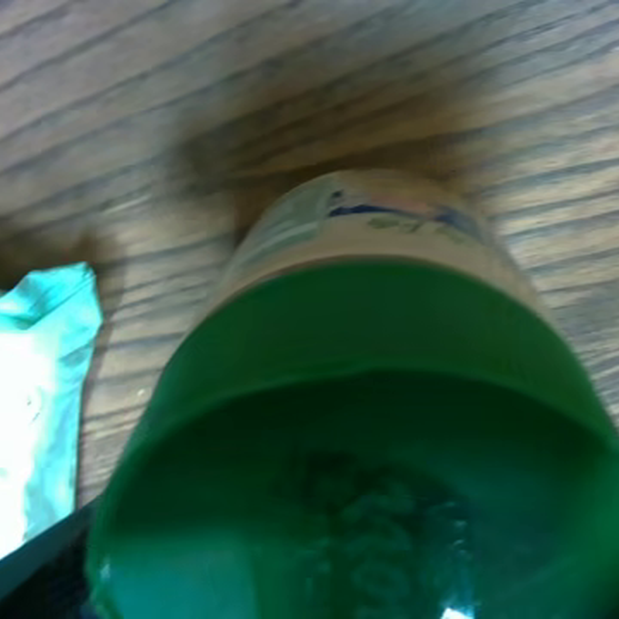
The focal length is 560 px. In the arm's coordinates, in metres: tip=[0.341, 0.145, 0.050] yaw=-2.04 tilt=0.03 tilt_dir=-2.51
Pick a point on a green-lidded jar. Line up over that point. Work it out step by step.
Green-lidded jar: pixel (377, 471)
Where the gripper would land: (361, 349)
Gap right in the picture ≈ 0.001 m
Gap up in the picture ≈ 0.032 m, after correcting for the viewing angle (in raw pixels, the point is below the landing spot)
Picture right, in the arm's axes = (cos(yaw), sin(yaw)) = (cos(-2.04), sin(-2.04)) = (-0.452, -0.892)
Picture up, in the arm's axes = (-sin(yaw), cos(yaw)) = (0.892, -0.452)
Move = gap right × picture right + gap up × picture up = 0.001 × (-0.452, -0.892) + 0.032 × (0.892, -0.452) = (0.028, -0.015) m
Target = tip + move = (0.341, 0.145) + (0.028, -0.015) = (0.369, 0.130) m
Length of the move = √(0.028² + (-0.015)²) = 0.032 m
Lined up already (within 0.02 m)? 0.032 ≥ 0.02, so no
